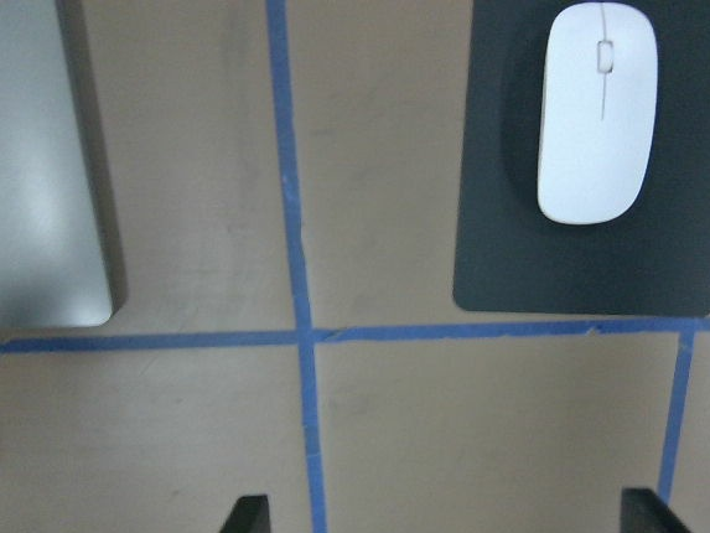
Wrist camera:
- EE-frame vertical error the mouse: 0.137 m up
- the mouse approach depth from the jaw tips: 0.148 m
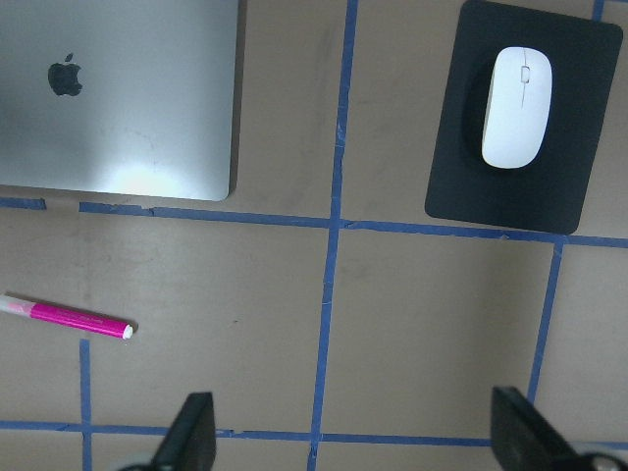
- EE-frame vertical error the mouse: 0.147 m up
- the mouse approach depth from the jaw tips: 0.283 m
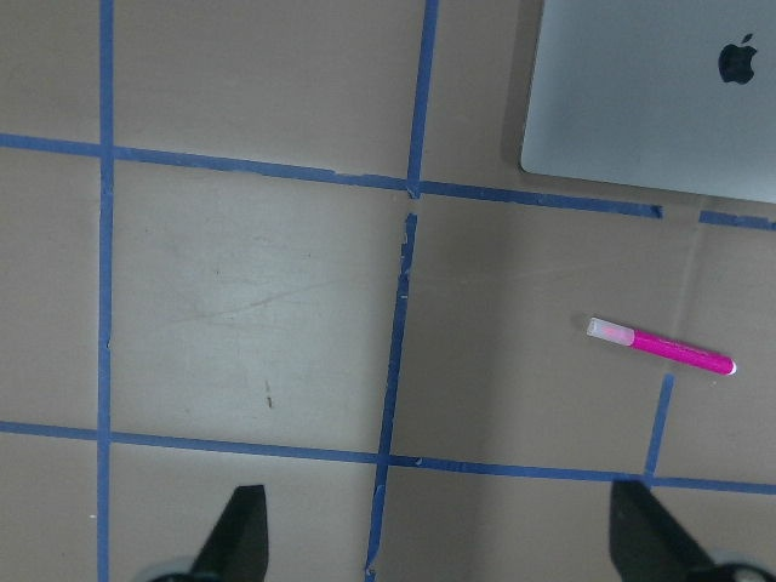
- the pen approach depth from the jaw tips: 0.316 m
